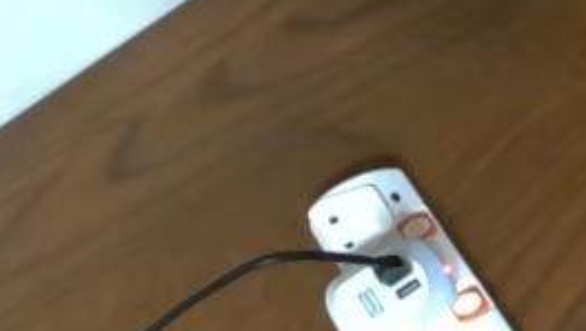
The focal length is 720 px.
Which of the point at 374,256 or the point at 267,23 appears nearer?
the point at 374,256

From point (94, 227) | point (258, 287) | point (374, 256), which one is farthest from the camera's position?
point (94, 227)

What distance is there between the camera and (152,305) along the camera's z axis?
0.497m

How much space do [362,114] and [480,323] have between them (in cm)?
16.8

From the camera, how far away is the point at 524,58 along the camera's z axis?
1.576 ft

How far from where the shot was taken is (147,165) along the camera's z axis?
0.537 m

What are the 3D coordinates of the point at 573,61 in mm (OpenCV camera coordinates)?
(186, -68, 470)

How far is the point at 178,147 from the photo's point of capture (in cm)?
53.5

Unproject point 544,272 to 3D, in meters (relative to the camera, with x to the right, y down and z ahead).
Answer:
(0.154, 0.065, 0.430)

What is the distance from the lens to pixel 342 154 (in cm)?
49.5

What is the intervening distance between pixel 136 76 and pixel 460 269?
294 mm

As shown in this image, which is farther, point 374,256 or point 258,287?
point 258,287

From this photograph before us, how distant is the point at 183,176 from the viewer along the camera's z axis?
0.525 meters

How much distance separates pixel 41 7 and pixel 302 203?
0.226m

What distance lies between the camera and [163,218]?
0.518 meters

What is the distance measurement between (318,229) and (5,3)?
259 millimetres

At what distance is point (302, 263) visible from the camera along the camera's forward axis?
476mm

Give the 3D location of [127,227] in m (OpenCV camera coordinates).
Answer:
(-0.118, 0.045, 0.524)

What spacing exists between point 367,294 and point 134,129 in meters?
0.245

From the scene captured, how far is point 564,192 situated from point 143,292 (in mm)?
289

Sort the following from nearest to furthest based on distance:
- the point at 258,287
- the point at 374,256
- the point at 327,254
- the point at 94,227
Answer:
the point at 374,256, the point at 327,254, the point at 258,287, the point at 94,227

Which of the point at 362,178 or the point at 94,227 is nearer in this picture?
the point at 362,178

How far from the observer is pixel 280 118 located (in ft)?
1.699
